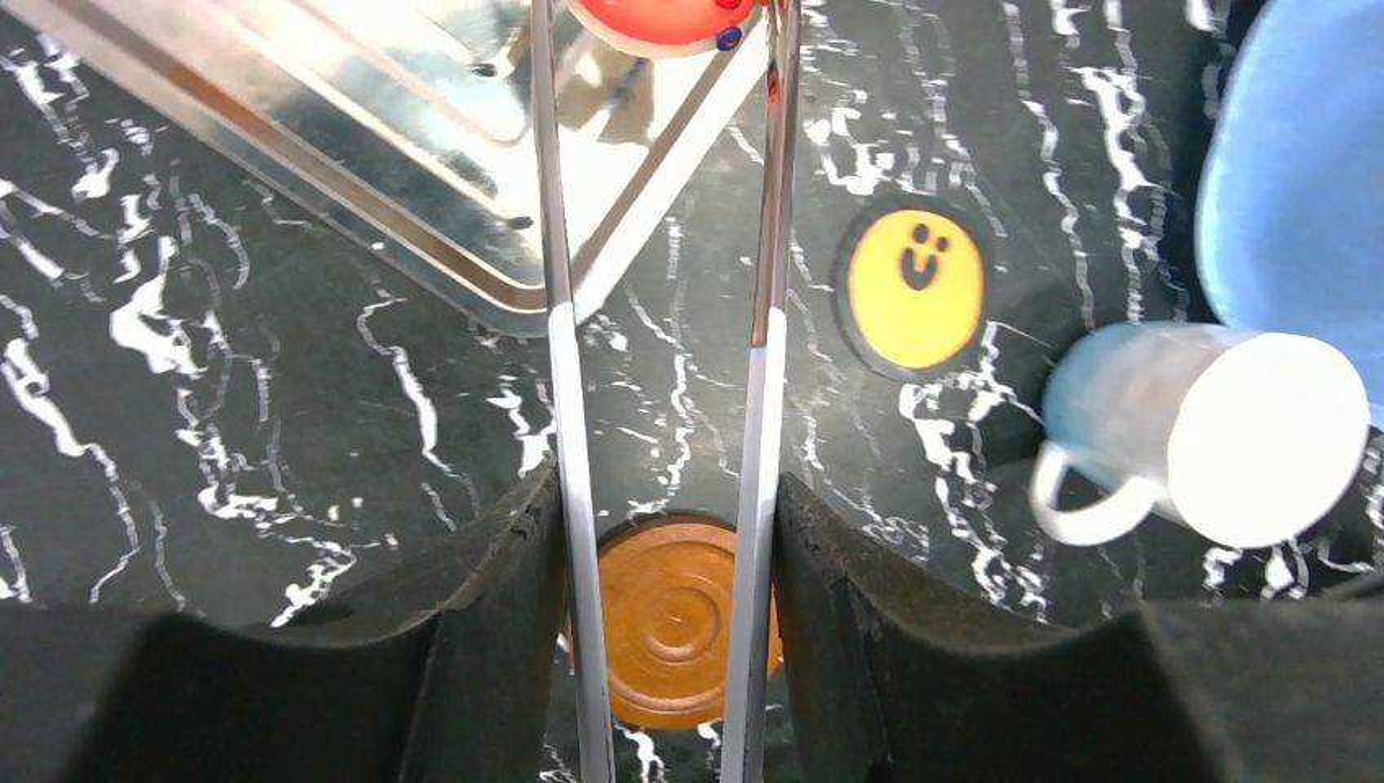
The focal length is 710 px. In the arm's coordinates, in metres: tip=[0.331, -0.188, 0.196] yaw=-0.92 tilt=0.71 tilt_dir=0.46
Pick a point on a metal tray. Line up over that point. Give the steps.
Metal tray: pixel (358, 97)
Going straight down, the gripper lands at: (609, 368)
Gap right in the picture ≈ -0.101 m
Gap up in the picture ≈ 0.115 m
Picture right, in the arm's axes = (cos(yaw), sin(yaw)) = (cos(-0.92), sin(-0.92)) = (0.606, -0.796)
Picture up, in the arm's axes = (-sin(yaw), cos(yaw)) = (0.796, 0.606)
Move = gap right × picture right + gap up × picture up = -0.101 × (0.606, -0.796) + 0.115 × (0.796, 0.606) = (0.030, 0.150) m
New position = tip + move = (0.331, -0.188) + (0.030, 0.150) = (0.361, -0.038) m
Distance to move = √(0.030² + 0.150²) = 0.153 m
Already lined up (within 0.02 m)? 0.153 ≥ 0.02, so no
